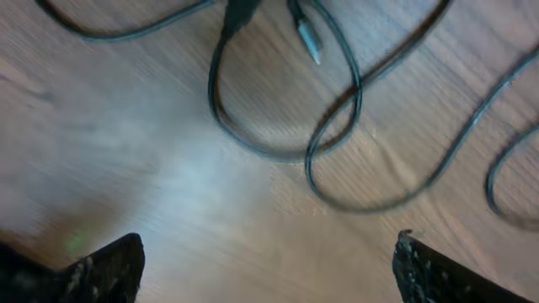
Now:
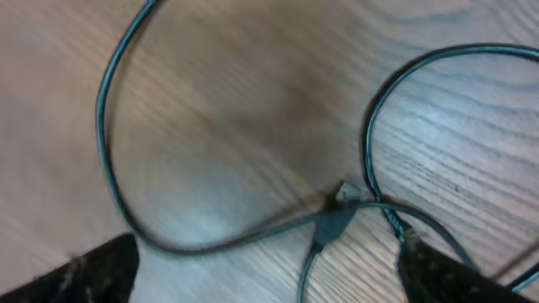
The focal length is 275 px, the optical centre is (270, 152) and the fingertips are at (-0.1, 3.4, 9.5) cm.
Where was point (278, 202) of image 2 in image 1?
out of view
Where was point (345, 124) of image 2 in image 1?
out of view
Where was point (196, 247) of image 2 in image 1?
[113, 31]
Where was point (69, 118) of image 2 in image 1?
out of view
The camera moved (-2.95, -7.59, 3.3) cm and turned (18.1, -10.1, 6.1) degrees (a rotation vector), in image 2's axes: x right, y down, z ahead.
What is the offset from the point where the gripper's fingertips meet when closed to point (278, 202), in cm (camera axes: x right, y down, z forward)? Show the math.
In image 1: out of view, so can't triangulate
Depth ≈ 17.4 cm
Right of the camera = (x - centre x) · depth / focal length = (278 - 270) · 17.4 / 275 = 0.5 cm
Down from the camera = (y - centre y) · depth / focal length = (202 - 152) · 17.4 / 275 = 3.2 cm
From the fingertips = (right, down, depth) - fingertips = (0.5, 3.2, 17.4) - (-0.1, 3.4, 9.5) = (0.6, -0.2, 7.9) cm
Would closing now pinch that exact spot? no
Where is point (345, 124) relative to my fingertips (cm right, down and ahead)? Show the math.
In image 1: out of view, so can't triangulate
Depth ≈ 15.8 cm
Right of the camera = (x - centre x) · depth / focal length = (345 - 270) · 15.8 / 275 = 4.3 cm
Down from the camera = (y - centre y) · depth / focal length = (124 - 152) · 15.8 / 275 = -1.6 cm
From the fingertips = (right, down, depth) - fingertips = (4.3, -1.6, 15.8) - (-0.1, 3.4, 9.5) = (4.4, -5.0, 6.3) cm
Would closing now pinch that exact spot? no
